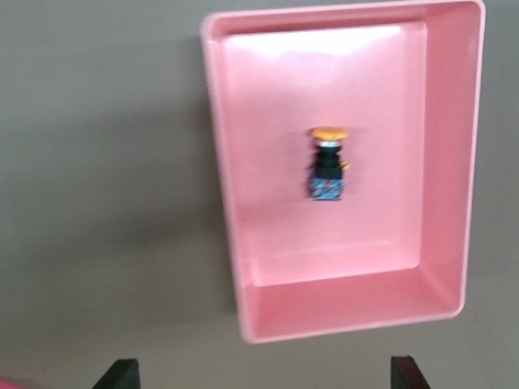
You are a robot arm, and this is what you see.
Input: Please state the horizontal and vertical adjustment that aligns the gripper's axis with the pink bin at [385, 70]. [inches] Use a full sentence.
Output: The in-plane displacement from the gripper axis to the pink bin at [385, 70] amounts to 4.5in to the right and 6.9in up.
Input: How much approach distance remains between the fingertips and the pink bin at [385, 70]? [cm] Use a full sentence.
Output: To be level with the pink bin at [385, 70], the gripper must still advance 32.5cm.
